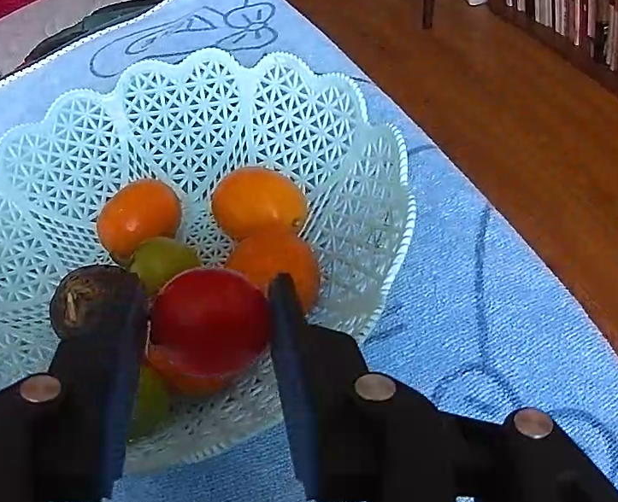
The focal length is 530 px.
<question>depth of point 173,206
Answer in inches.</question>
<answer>9.2</answer>
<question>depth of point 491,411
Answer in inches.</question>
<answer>6.7</answer>
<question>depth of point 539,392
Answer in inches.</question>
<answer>6.7</answer>
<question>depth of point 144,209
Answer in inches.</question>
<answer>8.9</answer>
